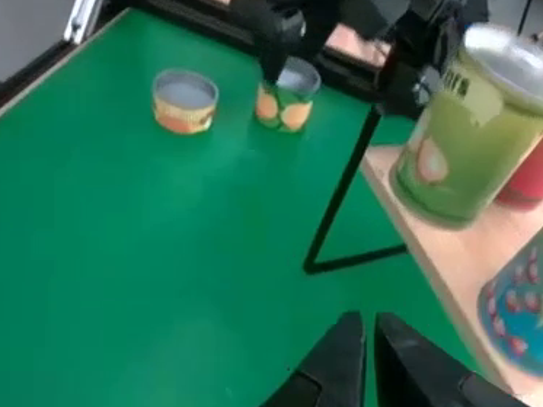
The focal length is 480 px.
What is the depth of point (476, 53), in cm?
23.7
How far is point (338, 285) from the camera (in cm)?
43.7
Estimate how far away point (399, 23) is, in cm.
56.4
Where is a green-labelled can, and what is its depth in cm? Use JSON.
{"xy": [502, 98], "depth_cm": 23.1}
